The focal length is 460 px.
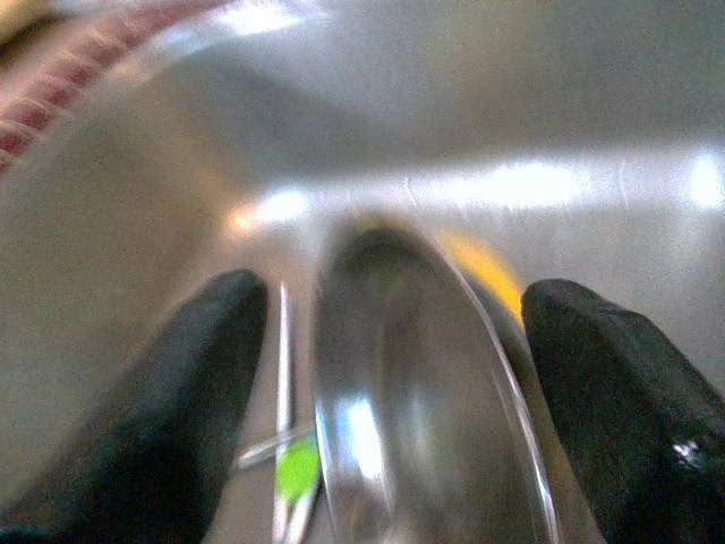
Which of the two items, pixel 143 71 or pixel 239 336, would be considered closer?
pixel 239 336

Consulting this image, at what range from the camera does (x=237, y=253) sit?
13.05 inches

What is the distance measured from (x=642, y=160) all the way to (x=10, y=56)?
37.2 centimetres

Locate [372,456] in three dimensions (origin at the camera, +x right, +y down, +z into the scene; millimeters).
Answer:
(5, 84, 199)

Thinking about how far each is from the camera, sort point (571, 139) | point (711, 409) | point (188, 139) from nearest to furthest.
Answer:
point (711, 409), point (571, 139), point (188, 139)

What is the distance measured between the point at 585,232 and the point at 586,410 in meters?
0.203

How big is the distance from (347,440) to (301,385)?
0.202ft

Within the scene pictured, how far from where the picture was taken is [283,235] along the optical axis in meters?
0.328

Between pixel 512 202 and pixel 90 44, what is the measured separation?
263mm

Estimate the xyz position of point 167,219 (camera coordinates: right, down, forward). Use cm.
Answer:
(-13.3, -3.1, 31.0)

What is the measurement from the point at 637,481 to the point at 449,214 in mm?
237

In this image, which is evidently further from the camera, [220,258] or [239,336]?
[220,258]

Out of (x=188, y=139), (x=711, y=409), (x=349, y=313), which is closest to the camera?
(x=711, y=409)

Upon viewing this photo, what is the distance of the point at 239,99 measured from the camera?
282 millimetres

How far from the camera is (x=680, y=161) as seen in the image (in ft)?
0.781

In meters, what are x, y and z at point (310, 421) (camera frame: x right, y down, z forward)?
(-0.027, 0.085, 0.245)

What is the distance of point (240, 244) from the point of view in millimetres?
333

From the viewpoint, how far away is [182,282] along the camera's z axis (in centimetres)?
31.8

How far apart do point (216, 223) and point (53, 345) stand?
12.8 cm

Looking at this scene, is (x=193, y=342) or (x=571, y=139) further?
(x=571, y=139)

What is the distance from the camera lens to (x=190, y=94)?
279mm

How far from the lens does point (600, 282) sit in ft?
0.777

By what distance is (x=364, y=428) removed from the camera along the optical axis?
0.202 metres
